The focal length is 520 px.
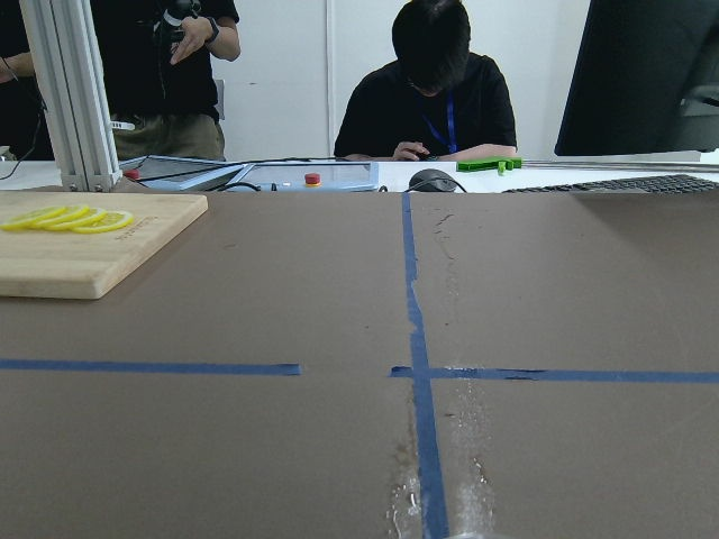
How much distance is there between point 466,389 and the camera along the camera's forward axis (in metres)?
0.291

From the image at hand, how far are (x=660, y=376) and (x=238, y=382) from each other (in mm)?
244

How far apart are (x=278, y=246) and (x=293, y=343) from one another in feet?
0.587

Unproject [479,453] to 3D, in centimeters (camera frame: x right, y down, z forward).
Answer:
(5.6, 8.8, 24.6)

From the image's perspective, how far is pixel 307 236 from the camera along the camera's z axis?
525 mm

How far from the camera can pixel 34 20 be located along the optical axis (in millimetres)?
580

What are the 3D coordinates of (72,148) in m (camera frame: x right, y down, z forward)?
(-0.353, -0.146, 0.635)

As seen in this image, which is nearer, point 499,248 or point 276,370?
point 276,370

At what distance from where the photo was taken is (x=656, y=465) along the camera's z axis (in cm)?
23.8

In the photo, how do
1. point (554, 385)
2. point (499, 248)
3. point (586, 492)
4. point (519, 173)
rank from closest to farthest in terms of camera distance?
1. point (586, 492)
2. point (554, 385)
3. point (499, 248)
4. point (519, 173)

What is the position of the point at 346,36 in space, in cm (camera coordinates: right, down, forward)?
(-6.5, -105.0, 235.7)

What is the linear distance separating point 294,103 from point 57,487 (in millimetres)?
2424

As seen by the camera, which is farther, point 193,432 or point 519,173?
point 519,173

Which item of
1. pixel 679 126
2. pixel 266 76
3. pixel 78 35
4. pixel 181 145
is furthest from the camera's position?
pixel 266 76

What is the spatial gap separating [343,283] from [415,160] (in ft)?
3.625

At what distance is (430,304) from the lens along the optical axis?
38.7 centimetres

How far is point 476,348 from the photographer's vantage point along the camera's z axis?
13.02 inches

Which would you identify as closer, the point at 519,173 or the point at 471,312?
the point at 471,312

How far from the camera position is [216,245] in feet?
1.647

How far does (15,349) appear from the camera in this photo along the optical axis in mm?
332

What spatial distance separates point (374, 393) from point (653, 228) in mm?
406

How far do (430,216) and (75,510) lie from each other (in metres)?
0.448

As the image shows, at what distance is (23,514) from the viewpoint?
0.214 m
